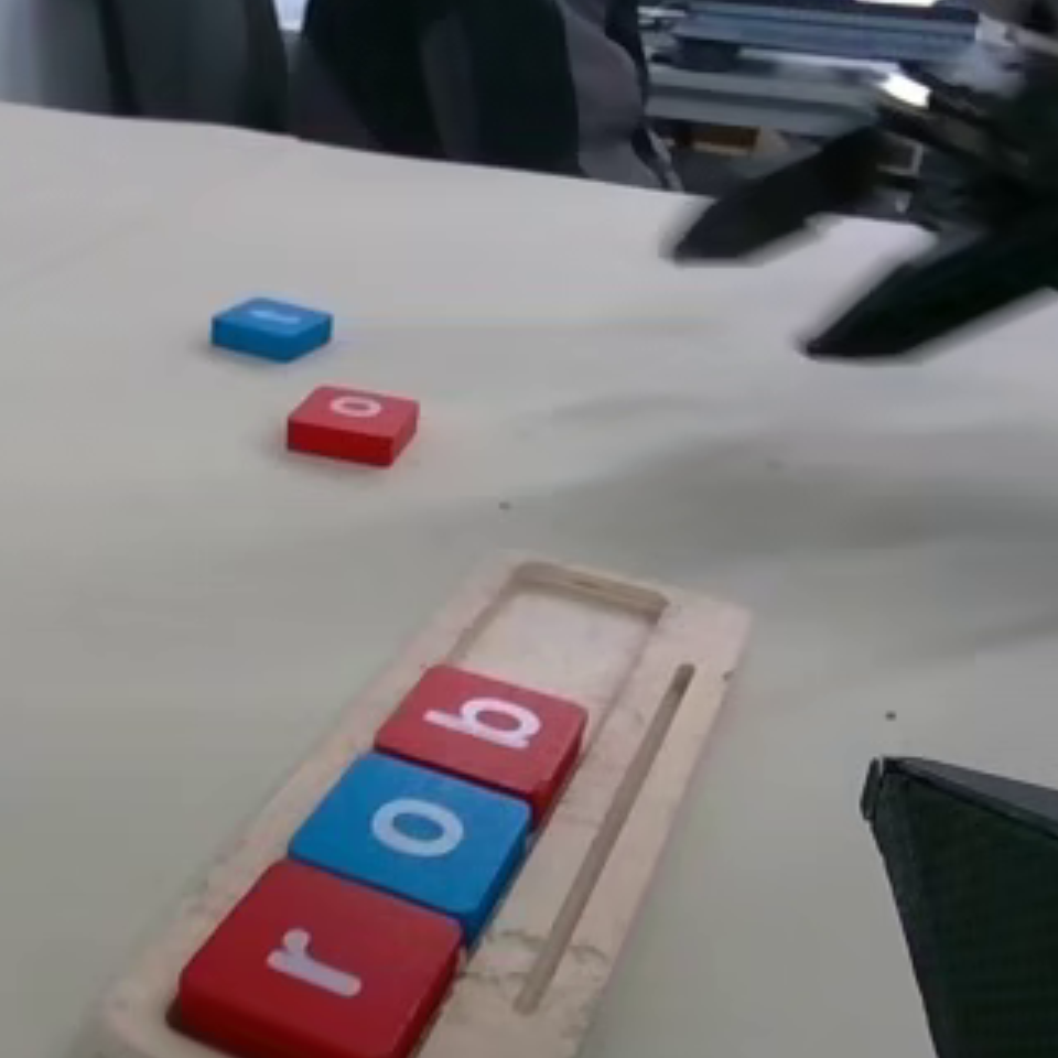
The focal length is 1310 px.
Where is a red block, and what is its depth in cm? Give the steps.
Position in the image: (322, 980)
Endpoints: (215, 932), (427, 1024)
Span in pixels = sqrt((427 - 215)**2 + (1024 - 932)**2) = 231 px
Actual span ~ 2.9 cm
Distance = focal length * actual span / span in pixels = 1310 * 2.9 / 231 = 16.4 cm
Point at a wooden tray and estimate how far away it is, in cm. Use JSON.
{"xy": [646, 656], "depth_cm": 24.9}
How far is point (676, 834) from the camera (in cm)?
21.0
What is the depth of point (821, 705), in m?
0.249
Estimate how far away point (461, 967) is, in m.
0.170
